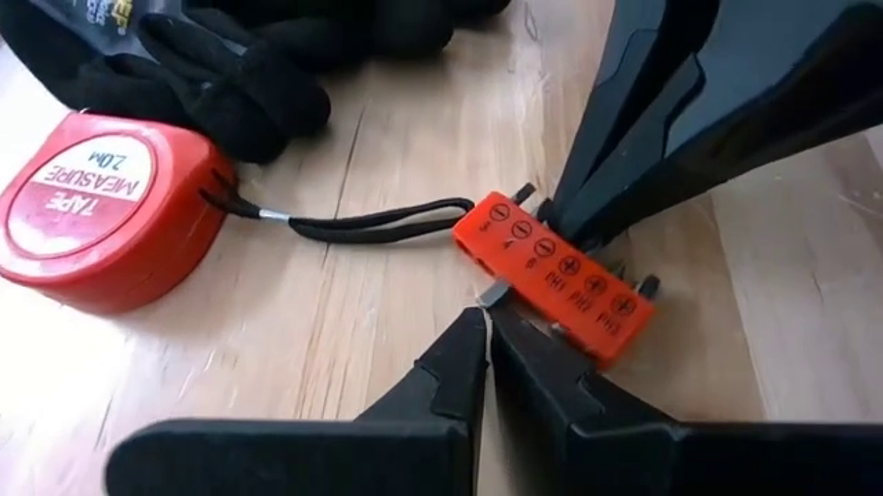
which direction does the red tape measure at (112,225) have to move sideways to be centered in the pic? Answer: right
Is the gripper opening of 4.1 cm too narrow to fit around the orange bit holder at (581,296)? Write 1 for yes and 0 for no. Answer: 0
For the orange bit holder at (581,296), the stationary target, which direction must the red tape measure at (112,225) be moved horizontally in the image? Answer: right
